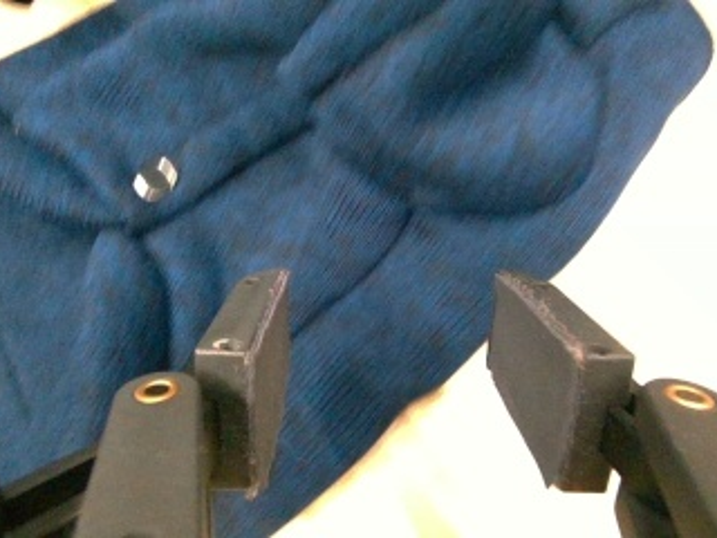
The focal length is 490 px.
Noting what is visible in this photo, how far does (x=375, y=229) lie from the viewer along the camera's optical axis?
0.472ft

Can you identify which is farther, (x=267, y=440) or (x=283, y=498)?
(x=283, y=498)

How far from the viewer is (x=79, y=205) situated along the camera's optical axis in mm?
134

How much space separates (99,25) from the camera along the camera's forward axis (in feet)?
0.621

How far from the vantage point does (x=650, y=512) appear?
6.3 cm

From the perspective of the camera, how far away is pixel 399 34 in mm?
138

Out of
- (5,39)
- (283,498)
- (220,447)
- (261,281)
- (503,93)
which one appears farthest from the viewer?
(5,39)

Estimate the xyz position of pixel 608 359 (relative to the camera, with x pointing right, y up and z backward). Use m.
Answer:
(0.034, -0.012, -0.068)

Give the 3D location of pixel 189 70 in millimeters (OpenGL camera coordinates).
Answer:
(-52, 61, -148)

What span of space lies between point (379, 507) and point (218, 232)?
3.45 inches

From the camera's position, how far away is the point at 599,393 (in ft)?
0.226

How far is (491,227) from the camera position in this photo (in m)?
0.142

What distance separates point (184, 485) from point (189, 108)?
126 mm

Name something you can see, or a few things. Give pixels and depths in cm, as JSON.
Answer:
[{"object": "shiny button", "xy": [153, 175], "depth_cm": 14.1}, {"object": "garment", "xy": [261, 135], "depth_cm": 15.1}]

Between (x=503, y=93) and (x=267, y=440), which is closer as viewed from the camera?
(x=267, y=440)

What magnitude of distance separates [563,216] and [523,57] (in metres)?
0.049

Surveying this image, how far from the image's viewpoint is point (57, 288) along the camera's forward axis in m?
0.146

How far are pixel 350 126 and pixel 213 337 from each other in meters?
0.091
